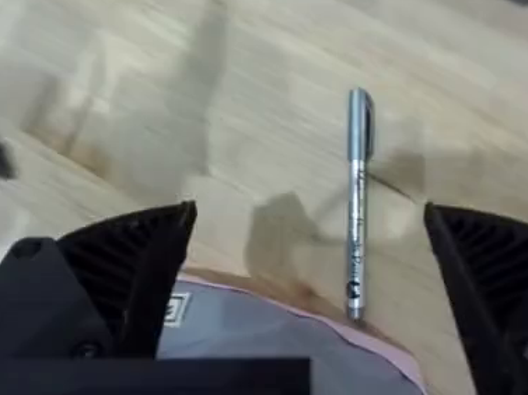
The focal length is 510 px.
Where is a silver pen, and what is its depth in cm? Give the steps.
Pixel: (357, 198)
Edge pixels: (358, 320), (361, 89)
Size in pixels = √((361 − 358)² + (320 − 89)²) = 231 px
Physical size ≈ 14.2 cm
Distance = focal length × physical size ÷ size in pixels = 510 × 14.2 ÷ 231 = 31.4 cm
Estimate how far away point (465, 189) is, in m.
0.312
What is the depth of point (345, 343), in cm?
28.5
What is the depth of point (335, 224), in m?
0.325
